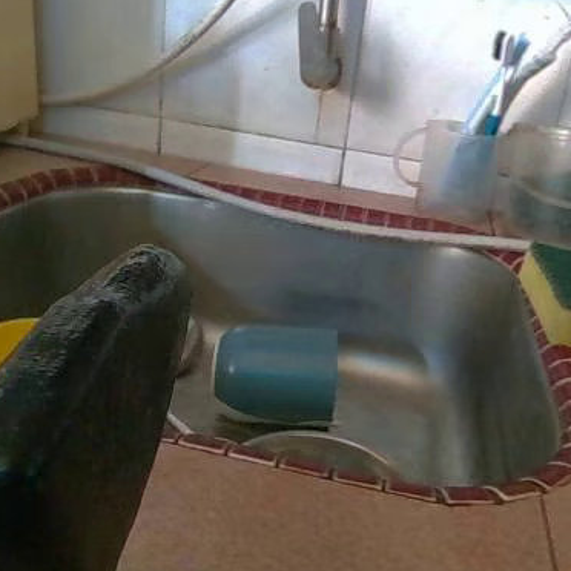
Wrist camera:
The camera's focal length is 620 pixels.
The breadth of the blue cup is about 4 inches.
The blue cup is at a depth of 18 inches.
